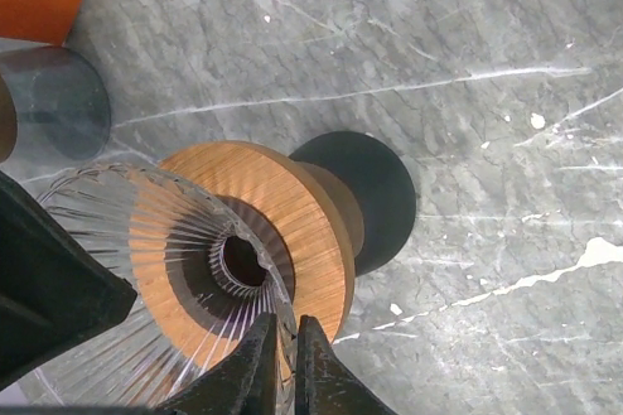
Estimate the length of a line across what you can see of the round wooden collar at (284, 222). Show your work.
Actual size ~ 8.2 cm
Opposite edges: (210, 142), (352, 297)
Size in the image = sqrt((352 - 210)**2 + (297 - 142)**2) = 210 px
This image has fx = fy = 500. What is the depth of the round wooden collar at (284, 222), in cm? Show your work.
Distance = focal length * actual size / size in the image = 500 * 8.2 / 210 = 19.5 cm
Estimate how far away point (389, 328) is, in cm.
33.8
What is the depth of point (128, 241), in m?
0.205
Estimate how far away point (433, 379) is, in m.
0.336
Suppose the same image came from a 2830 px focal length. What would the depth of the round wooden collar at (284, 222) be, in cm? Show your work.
Distance = focal length * actual size / size in the image = 2830 * 8.2 / 210 = 110.5 cm
